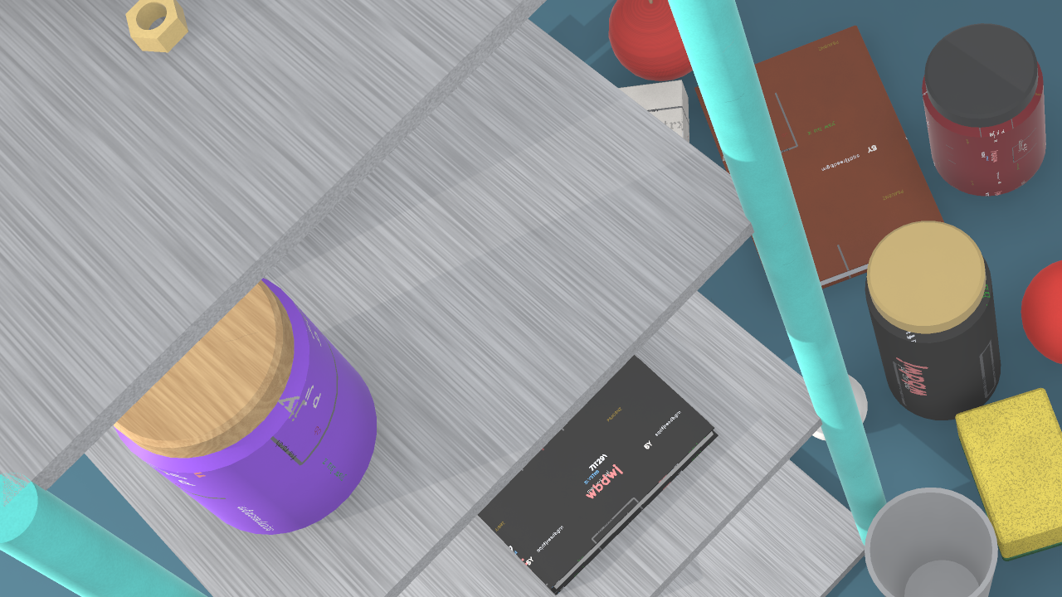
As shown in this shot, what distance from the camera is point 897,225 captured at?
124.5cm

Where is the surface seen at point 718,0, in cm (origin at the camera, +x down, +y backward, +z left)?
(-9.8, -62.4, -6.2)

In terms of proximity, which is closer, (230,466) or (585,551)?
(230,466)

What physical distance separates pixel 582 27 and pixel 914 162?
0.901ft

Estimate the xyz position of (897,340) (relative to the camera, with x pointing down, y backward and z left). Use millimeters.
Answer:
(24, -1092, -211)

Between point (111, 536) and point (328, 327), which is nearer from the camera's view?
point (111, 536)

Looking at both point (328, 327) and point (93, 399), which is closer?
point (93, 399)

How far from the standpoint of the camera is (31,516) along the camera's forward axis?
53.8cm

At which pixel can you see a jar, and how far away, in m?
[985, 109], 1.159 m

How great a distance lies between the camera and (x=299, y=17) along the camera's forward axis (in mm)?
586

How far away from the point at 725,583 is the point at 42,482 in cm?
69.6

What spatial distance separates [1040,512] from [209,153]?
2.272ft

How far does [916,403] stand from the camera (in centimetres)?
117.5

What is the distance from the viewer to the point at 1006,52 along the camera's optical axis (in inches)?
46.10

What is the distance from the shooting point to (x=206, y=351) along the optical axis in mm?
692

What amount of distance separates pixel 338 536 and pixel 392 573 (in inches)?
1.14

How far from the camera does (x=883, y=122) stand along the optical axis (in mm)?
1279

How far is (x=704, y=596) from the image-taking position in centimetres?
118.0

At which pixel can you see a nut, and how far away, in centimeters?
(162, 33), 58.7 centimeters
